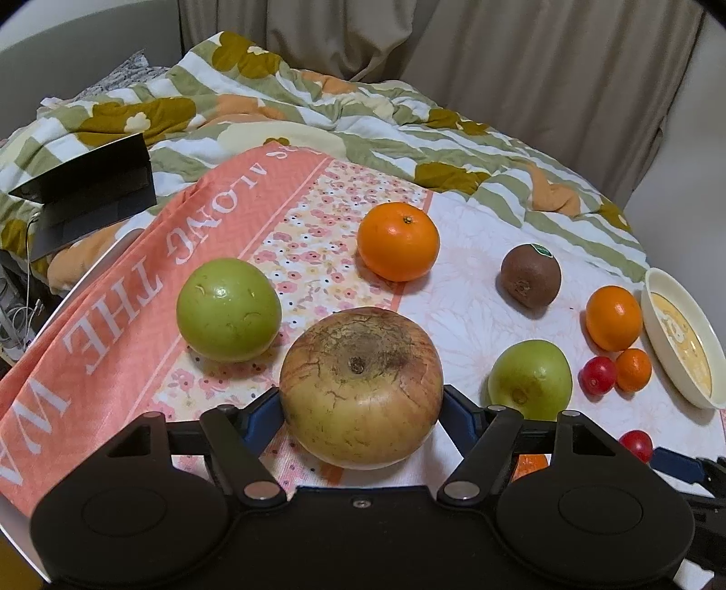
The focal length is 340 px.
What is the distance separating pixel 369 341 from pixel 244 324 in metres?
0.063

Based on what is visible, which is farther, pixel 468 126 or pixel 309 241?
pixel 468 126

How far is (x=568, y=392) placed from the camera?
0.528ft

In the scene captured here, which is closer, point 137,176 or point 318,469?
point 318,469

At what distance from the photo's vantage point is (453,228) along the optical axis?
0.978 feet

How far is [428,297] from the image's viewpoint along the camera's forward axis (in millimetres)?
238

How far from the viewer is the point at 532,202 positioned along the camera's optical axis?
75.6 cm

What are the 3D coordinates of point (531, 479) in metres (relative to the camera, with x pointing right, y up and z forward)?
(0.037, -0.036, 0.061)

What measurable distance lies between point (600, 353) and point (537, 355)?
140mm

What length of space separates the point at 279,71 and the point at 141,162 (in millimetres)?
512

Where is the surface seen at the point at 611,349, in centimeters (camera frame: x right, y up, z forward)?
(21.1, -2.8, 23.0)

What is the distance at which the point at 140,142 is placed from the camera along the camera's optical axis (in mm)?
468

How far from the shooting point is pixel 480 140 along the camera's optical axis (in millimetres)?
949

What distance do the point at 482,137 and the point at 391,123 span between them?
1.048 ft

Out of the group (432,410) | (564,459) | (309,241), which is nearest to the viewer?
(564,459)

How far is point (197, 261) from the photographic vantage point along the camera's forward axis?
21.9cm

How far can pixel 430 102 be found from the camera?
106.4 centimetres
